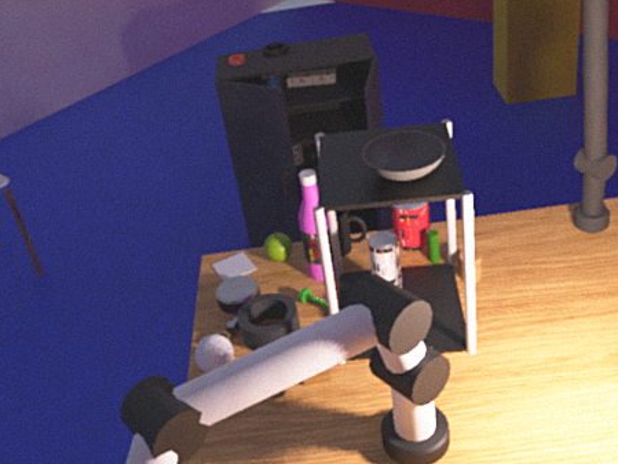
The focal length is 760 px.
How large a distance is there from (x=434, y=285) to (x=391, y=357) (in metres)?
0.450

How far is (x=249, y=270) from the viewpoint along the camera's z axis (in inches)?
62.04

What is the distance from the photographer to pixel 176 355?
2.714 m

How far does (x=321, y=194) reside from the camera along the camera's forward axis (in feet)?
3.874

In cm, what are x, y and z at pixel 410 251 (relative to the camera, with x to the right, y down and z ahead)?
(20.7, 3.9, 155.2)

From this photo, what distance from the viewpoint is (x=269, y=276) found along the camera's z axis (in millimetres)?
1556

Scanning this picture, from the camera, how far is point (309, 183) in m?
1.410

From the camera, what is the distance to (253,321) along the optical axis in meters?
1.428

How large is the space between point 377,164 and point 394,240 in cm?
19.2

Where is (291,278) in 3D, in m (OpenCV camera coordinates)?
(-0.036, 0.094, 1.539)

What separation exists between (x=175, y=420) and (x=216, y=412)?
0.179 ft

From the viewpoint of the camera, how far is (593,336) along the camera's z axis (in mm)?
1298

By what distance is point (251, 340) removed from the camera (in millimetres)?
1366

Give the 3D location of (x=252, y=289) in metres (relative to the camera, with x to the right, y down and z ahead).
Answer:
(-0.109, 0.111, 1.470)

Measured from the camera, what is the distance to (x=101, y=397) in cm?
259.6

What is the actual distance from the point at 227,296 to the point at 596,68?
0.788 m
